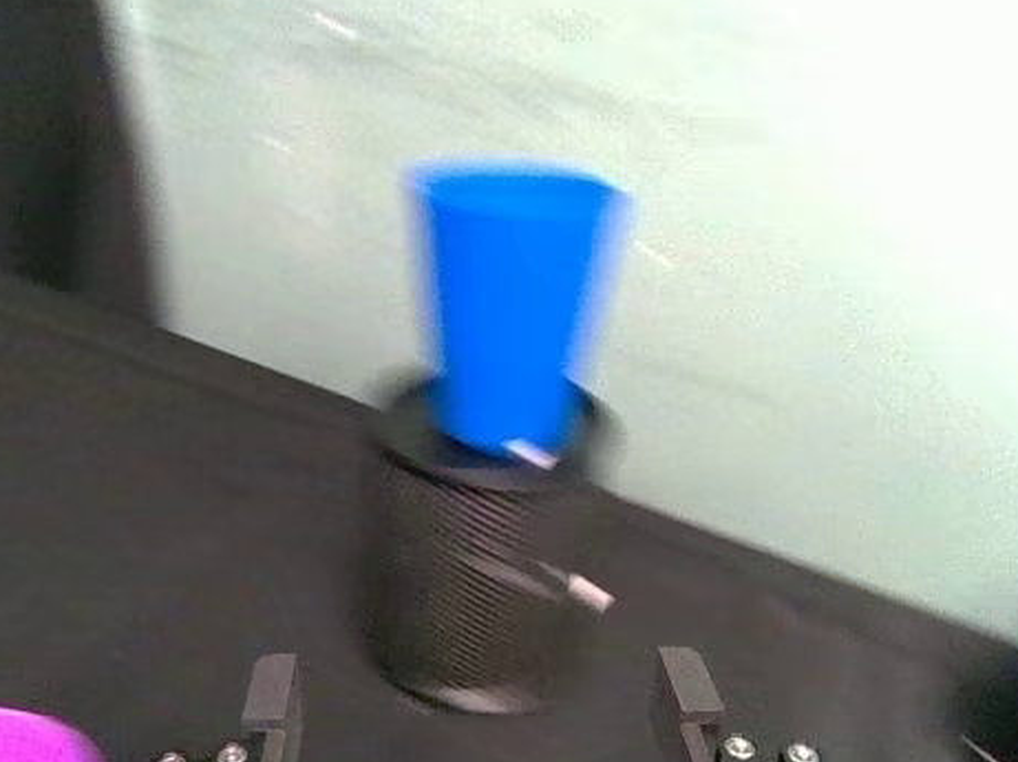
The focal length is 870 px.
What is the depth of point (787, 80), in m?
0.56
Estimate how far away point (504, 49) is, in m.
0.67
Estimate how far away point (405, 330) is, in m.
0.84
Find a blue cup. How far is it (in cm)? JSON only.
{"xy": [520, 230], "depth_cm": 24.0}
